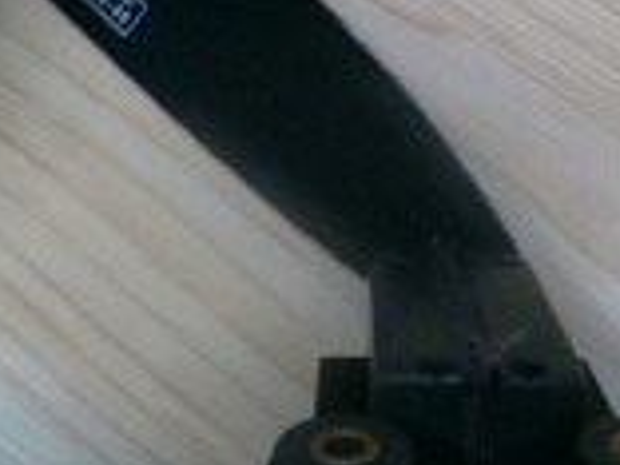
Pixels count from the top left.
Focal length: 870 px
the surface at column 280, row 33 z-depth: 11.1 centimeters
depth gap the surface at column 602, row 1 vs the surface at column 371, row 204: 3.5 centimeters
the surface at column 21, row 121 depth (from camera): 13.5 centimeters
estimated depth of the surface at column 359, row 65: 10.9 centimeters
